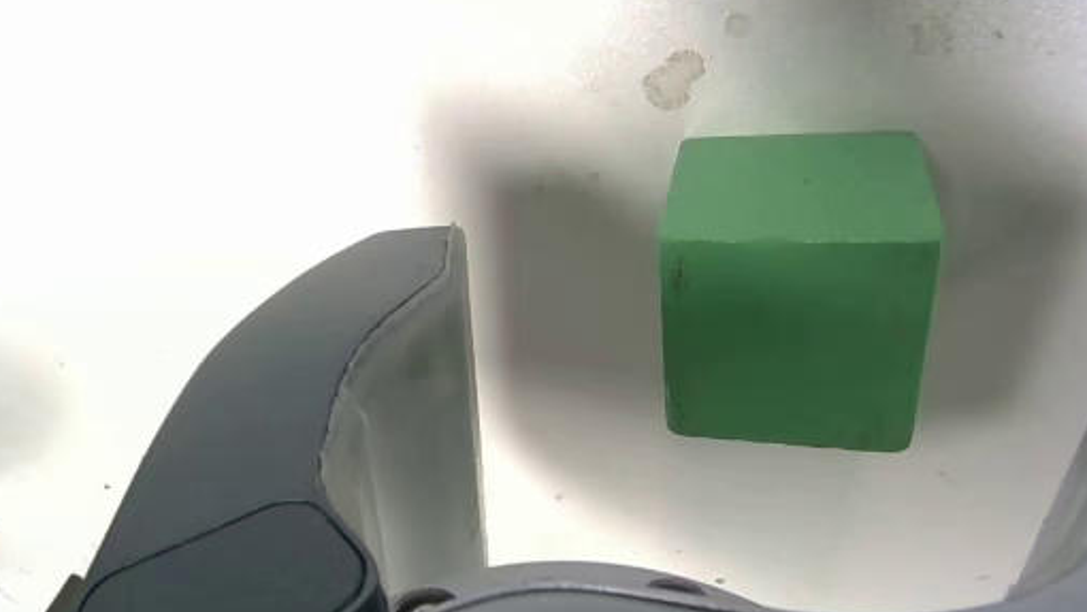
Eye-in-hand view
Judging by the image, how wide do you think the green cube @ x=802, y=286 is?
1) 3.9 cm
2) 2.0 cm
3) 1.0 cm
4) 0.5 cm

1

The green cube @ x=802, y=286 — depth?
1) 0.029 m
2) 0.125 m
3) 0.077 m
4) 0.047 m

2

